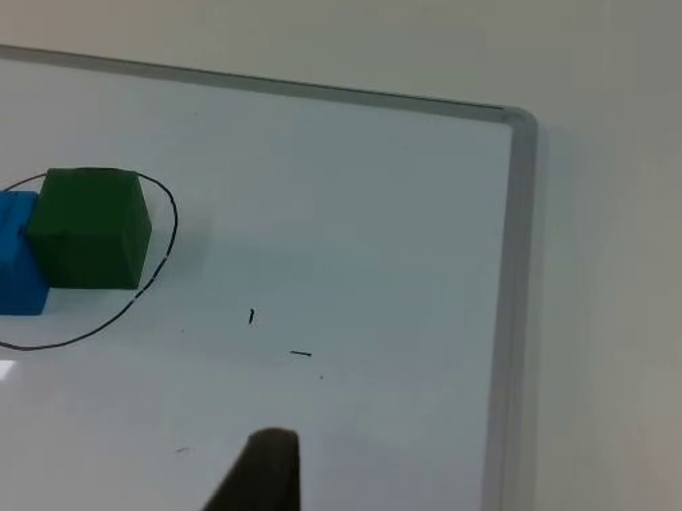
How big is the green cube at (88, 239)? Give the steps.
True span ≈ 6.6 cm
Endpoints: (88, 168), (88, 287)
Apparent span = 287 - 168 = 119 px
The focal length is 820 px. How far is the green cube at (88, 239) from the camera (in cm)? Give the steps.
Depth = focal length · true span / apparent span = 820 · 6.6 / 119 = 45.5 cm
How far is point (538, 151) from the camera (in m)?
0.548
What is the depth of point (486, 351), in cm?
44.2
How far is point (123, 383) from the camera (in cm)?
43.0
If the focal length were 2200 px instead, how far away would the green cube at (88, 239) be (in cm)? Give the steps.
Depth = focal length · true span / apparent span = 2200 · 6.6 / 119 = 122.0 cm
